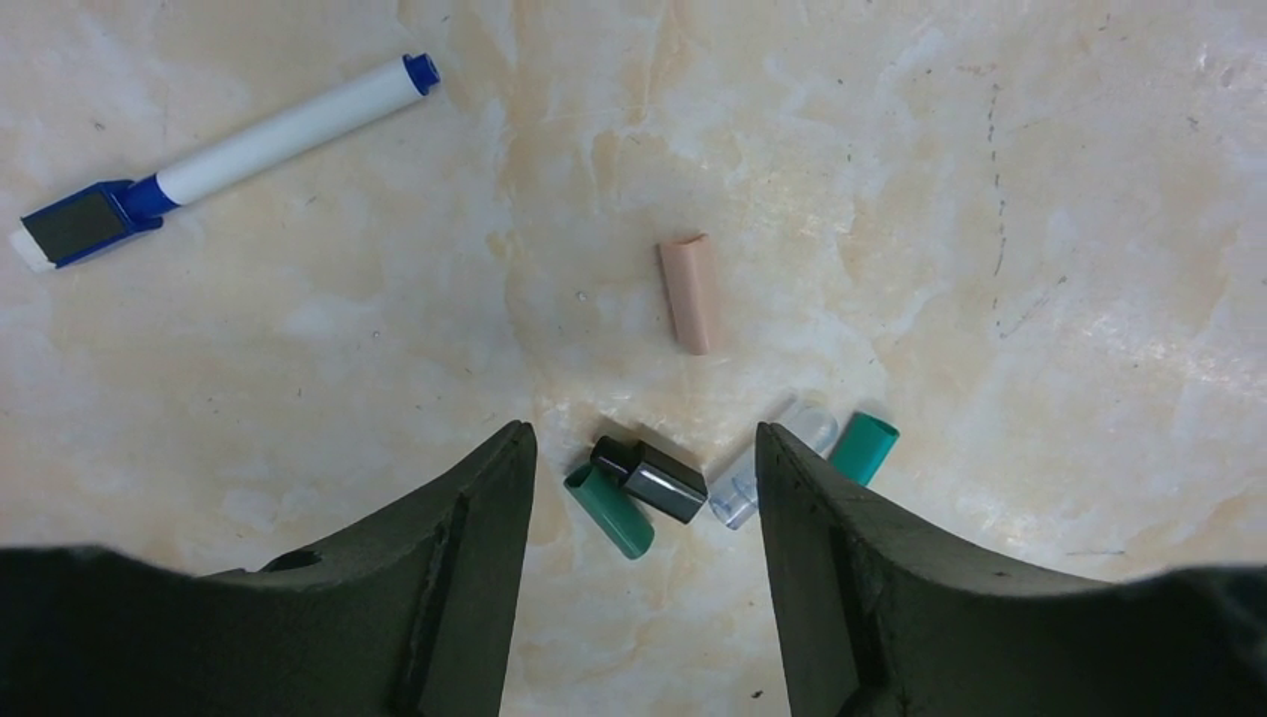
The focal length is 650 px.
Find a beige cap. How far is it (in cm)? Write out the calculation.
Position in the image: (683, 254)
Edge pixels: (684, 241), (706, 353)
Apparent span = sqrt((706 - 684)^2 + (353 - 241)^2) = 114 px
Actual span: about 3.0 cm
Depth = focal length * actual span / apparent span = 650 * 3.0 / 114 = 17.1 cm
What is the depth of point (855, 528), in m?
0.086
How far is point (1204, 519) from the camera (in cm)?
20.7
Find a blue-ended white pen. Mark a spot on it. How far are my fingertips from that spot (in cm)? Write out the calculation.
Where the fingertips would meet: pixel (643, 442), depth: about 14.9 cm
Blue-ended white pen: pixel (117, 209), depth: about 15.0 cm
Forward = object depth - fingertip depth = 15.0 - 14.9 = 0.1 cm
Right of the fingertips: about -12.4 cm
Down from the fingertips: about -5.4 cm
Straight-line distance = sqrt(forward^2 + right^2 + down^2) = sqrt(0.1^2 + (-12.4)^2 + (-5.4)^2) = 13.5 cm
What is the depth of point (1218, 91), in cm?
16.3
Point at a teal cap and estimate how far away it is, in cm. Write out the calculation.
Position in the image: (868, 439)
Edge pixels: (841, 436), (884, 460)
Apparent span = sqrt((884 - 841)^2 + (460 - 436)^2) = 49 px
Actual span: about 1.3 cm
Depth = focal length * actual span / apparent span = 650 * 1.3 / 49 = 17.2 cm
